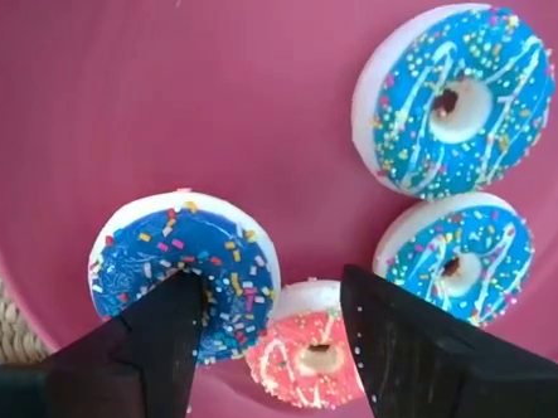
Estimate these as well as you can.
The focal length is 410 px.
how do i move the hand so it points straight at the dark-blue sprinkled donut @ [188, 232], left/right and up/down The end effector points straight at the dark-blue sprinkled donut @ [188, 232] after shifting 20 millimeters to the left and 22 millimeters up.
For the fingertips to meet the red-pink donut @ [302, 359], what sideways, vertical and forward/back shift is required? The gripper-frame move from the fingertips to the red-pink donut @ [302, 359] is 12 millimeters to the right, 30 millimeters down and 11 millimeters forward.
Tell me the distance from the viewpoint to the dark-blue sprinkled donut @ [188, 232]. From where the picture was taken, the dark-blue sprinkled donut @ [188, 232] is about 92 millimeters away.
